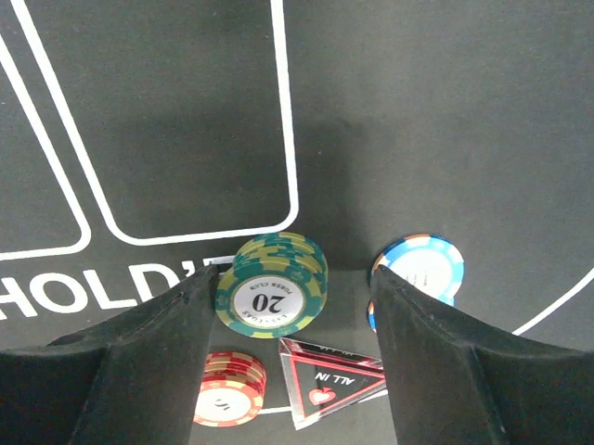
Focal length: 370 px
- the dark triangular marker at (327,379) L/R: right
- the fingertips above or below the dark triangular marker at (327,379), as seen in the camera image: above
